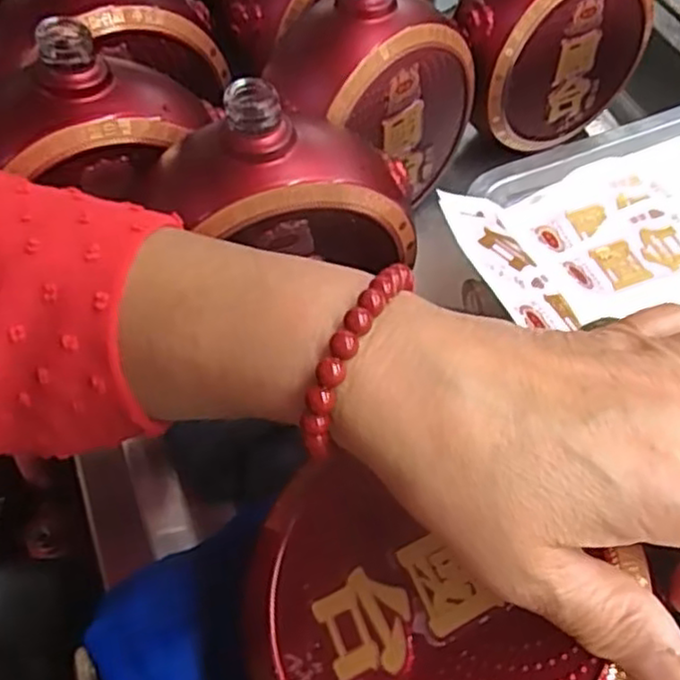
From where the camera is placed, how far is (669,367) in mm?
192

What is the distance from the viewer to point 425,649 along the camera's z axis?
0.214m

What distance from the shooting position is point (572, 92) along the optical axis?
479 millimetres

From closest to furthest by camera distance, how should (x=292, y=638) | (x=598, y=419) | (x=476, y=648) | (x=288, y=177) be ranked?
(x=598, y=419)
(x=476, y=648)
(x=292, y=638)
(x=288, y=177)

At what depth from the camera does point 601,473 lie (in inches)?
6.74

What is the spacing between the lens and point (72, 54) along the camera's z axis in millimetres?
326

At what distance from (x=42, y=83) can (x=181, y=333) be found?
17.9 centimetres

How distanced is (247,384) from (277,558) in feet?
0.246

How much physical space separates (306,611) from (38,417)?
0.115m

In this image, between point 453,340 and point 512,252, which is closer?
point 453,340

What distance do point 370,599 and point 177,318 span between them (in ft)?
0.347

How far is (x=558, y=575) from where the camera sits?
17.7 centimetres

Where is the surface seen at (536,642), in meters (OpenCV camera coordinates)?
(0.058, 0.090, 0.203)

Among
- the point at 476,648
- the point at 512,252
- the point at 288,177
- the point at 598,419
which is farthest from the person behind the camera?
the point at 512,252

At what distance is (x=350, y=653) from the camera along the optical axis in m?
0.222

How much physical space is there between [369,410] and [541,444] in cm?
4.5

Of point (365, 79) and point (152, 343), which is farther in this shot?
point (365, 79)

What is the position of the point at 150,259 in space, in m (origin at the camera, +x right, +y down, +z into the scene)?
(-0.057, -0.024, 0.231)

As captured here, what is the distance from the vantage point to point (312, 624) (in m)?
0.231

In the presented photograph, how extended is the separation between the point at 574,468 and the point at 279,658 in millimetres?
120

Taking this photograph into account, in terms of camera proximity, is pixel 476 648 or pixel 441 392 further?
pixel 476 648

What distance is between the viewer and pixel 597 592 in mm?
179

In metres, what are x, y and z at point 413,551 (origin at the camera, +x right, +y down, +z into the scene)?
(0.024, 0.069, 0.228)
